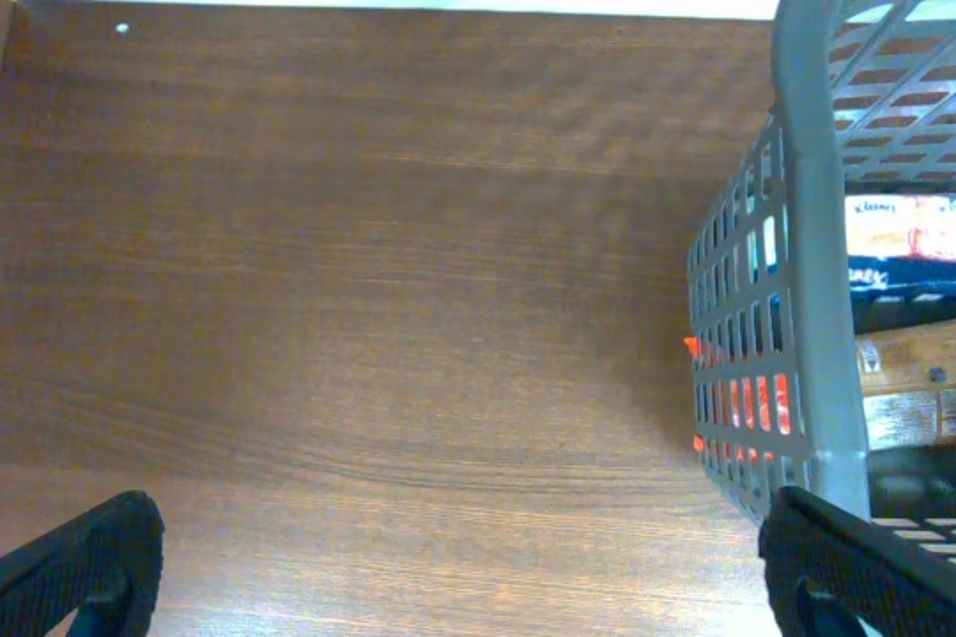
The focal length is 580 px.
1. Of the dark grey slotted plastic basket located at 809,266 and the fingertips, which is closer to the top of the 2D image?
the dark grey slotted plastic basket located at 809,266
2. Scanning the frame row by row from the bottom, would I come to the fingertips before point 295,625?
no
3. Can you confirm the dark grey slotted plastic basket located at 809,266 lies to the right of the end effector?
yes
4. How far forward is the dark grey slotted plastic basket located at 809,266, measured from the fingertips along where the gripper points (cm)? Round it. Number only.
11
